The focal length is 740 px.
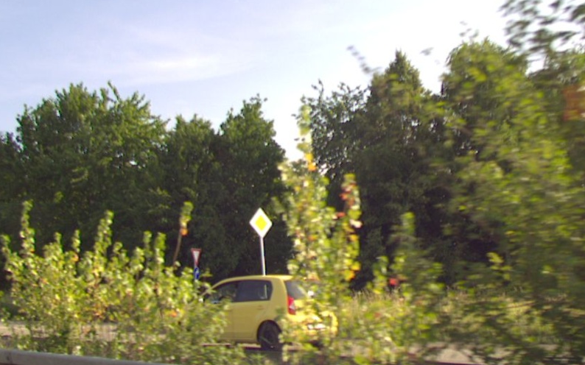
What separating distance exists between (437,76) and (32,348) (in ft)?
15.5

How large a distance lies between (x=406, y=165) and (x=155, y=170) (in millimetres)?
12835

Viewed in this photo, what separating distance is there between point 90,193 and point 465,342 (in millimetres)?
41608

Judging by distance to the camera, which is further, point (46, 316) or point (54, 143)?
point (54, 143)

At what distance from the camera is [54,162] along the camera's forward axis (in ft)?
137

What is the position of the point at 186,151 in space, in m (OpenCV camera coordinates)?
(-5.46, -1.51, 38.46)

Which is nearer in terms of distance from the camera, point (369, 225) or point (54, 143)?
point (369, 225)

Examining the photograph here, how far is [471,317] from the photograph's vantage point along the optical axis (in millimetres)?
3280

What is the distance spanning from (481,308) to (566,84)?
1121 mm

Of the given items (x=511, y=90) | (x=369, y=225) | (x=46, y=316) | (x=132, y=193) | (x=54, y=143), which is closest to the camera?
(x=511, y=90)

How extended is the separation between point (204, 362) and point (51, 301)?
268 inches

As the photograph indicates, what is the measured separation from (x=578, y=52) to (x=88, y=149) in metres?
40.5

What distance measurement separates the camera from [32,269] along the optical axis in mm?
5405

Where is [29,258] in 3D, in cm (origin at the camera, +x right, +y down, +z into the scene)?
(-204, 57, 565)

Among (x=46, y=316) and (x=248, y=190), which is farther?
(x=248, y=190)

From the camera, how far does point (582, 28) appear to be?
2.45m

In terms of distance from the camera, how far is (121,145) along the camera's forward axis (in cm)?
4193

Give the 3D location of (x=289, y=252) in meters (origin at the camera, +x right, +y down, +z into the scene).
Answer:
(-0.15, 3.72, 39.49)

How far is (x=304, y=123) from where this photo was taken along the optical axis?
3755 millimetres

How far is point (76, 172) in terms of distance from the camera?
40.5 m

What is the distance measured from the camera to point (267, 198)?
40294mm

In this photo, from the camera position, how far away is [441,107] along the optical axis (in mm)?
2676

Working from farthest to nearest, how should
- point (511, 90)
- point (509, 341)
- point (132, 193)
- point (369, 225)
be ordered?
point (132, 193) > point (369, 225) > point (511, 90) > point (509, 341)
